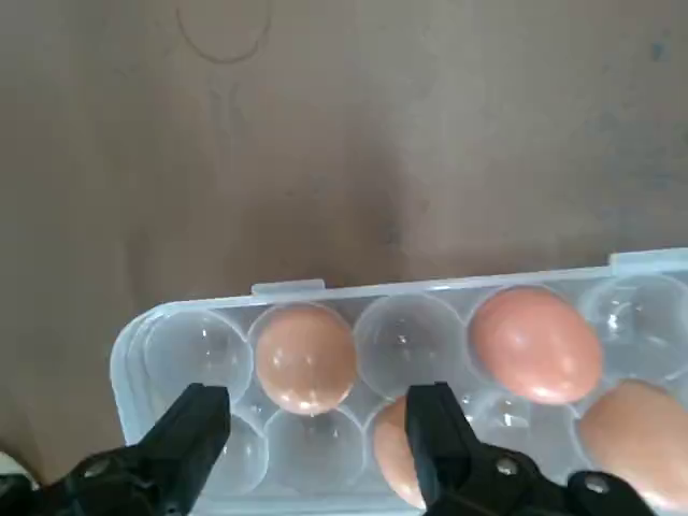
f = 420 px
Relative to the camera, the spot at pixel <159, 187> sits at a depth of 19.9 cm.
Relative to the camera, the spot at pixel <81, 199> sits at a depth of 20.3 cm.
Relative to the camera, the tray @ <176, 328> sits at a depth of 18.7 cm.
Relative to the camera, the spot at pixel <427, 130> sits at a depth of 18.7 cm.
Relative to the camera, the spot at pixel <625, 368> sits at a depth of 18.3 cm.
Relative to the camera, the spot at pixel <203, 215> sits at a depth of 20.1 cm.
